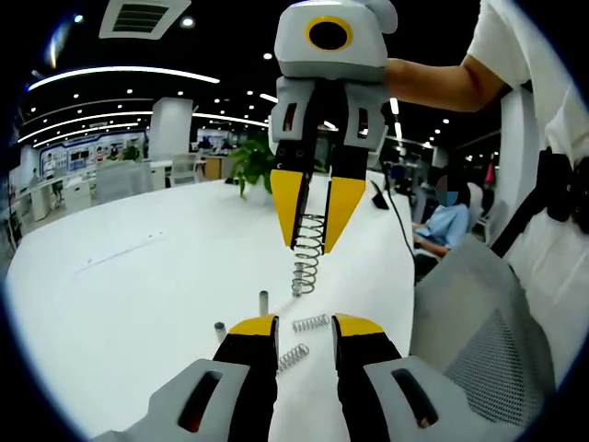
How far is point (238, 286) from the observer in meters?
0.31

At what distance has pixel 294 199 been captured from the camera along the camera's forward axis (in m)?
0.12

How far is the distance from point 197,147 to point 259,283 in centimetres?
610.1

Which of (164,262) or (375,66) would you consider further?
(164,262)

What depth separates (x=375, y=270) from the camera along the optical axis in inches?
16.14

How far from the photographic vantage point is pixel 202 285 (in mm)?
294

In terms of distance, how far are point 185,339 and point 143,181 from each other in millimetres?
1346

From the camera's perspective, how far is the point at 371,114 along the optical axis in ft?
0.37

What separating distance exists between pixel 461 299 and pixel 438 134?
6139 mm

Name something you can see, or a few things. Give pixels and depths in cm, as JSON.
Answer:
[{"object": "short upright metal pin", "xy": [264, 302], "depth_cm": 22.6}]

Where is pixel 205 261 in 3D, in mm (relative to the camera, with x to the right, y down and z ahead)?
(-198, 75, 364)

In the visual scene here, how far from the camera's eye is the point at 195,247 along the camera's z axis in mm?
405

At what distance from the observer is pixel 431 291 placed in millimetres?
303

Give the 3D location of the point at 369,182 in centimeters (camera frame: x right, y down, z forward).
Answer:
(51.5, -32.0, 139.8)

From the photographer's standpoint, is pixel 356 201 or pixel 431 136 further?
pixel 431 136

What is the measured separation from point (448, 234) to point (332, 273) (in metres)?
0.94

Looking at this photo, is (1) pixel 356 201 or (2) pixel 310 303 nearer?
(1) pixel 356 201

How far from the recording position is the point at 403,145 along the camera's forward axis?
4.82 m
